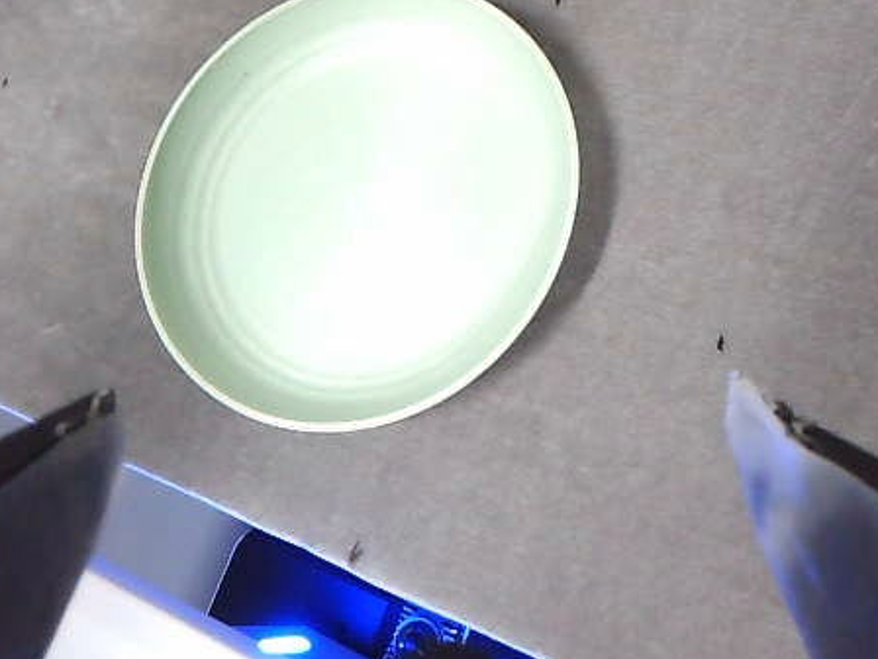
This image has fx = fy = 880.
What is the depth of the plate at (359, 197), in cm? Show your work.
Actual size ~ 19.8 cm
Edge pixels: (223, 405), (491, 4)
Apparent size = sqrt((491 - 223)**2 + (405 - 4)**2) = 482 px
Depth = focal length * actual size / apparent size = 880 * 19.8 / 482 = 36.1 cm
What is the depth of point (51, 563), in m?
0.11
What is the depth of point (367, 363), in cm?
36.3
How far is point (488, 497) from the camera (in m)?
0.34
